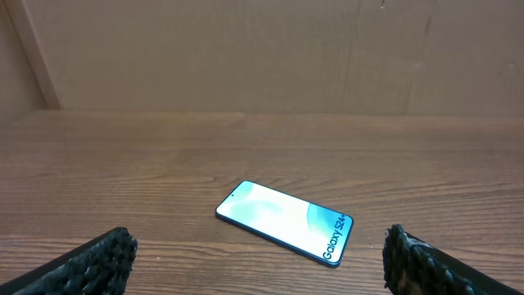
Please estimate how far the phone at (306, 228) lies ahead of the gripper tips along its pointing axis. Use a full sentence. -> The approach-axis offset between the TCP and the phone at (306, 228) is 16.5 cm.
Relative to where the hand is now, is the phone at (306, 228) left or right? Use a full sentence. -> The side of the gripper that the phone at (306, 228) is on is the right.
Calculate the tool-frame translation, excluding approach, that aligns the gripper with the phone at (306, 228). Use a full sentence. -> The sideways and vertical offset from the gripper's axis to the phone at (306, 228) is 5.1 cm to the right and 14.7 cm down.
